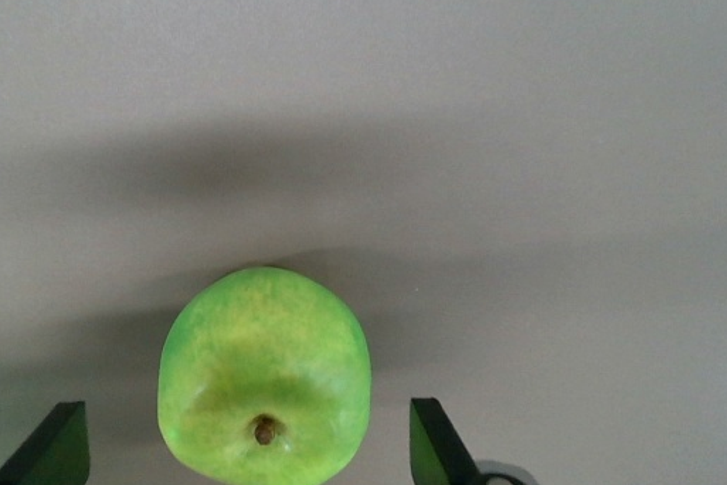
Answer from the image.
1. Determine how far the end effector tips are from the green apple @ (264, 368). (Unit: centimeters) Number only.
1.6
